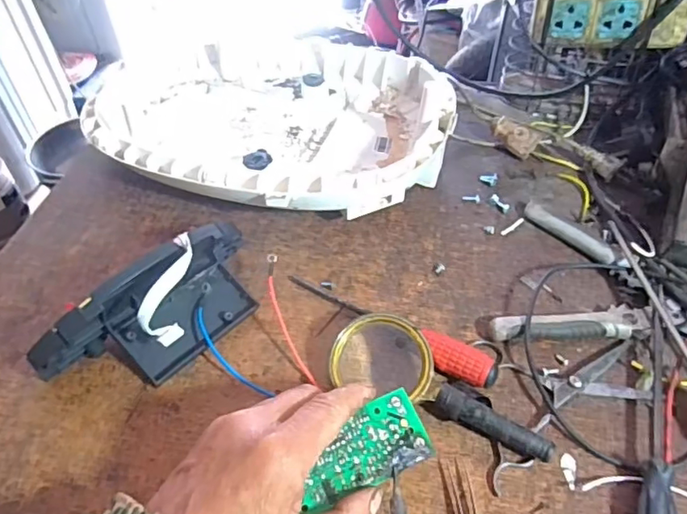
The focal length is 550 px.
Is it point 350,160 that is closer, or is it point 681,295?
point 681,295

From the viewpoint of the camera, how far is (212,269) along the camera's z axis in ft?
1.361

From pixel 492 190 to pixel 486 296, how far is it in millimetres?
133

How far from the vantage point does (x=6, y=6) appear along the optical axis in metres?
1.673

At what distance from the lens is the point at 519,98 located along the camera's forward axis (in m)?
0.625

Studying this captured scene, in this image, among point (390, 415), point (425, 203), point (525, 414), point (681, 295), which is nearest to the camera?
point (390, 415)

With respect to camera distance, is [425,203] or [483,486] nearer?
[483,486]

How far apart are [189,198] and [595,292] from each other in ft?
1.172

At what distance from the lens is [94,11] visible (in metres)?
2.149

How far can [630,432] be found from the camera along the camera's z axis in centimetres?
35.7

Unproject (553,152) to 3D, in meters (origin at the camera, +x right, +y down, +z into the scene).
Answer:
(0.211, -0.104, 0.559)

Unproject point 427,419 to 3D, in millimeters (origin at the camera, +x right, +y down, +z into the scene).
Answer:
(55, 106, 360)

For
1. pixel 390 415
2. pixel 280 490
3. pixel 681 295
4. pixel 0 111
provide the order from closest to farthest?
pixel 280 490 → pixel 390 415 → pixel 681 295 → pixel 0 111

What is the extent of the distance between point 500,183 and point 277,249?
22.5 centimetres

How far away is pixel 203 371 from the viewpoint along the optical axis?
1.260ft

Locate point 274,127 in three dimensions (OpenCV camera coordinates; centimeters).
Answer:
(-7.3, -13.6, 58.3)

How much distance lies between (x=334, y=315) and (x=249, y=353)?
0.229 feet

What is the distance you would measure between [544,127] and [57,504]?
1.804 ft

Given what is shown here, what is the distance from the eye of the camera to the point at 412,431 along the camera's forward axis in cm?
32.2

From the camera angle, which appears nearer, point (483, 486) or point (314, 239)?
point (483, 486)

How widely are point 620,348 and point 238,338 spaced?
27.7 cm

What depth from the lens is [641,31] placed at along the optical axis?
0.516m

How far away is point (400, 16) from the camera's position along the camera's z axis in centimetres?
214.7
